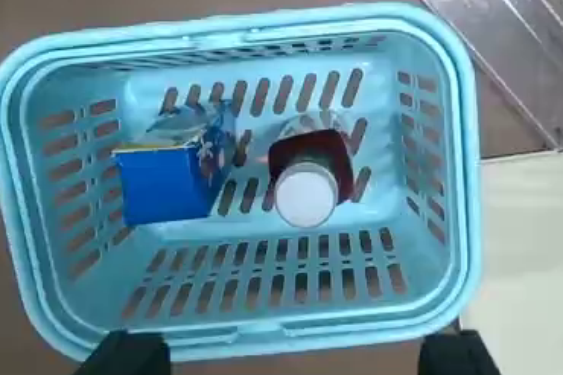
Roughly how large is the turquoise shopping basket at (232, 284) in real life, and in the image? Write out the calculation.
Real span ≈ 31.8 cm
Opposite edges: (2, 206), (477, 164)
Span in pixels = √((477 - 2)² + (206 - 164)²) = 477 px
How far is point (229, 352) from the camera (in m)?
0.412
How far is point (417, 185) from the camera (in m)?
0.508
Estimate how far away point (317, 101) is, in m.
0.558
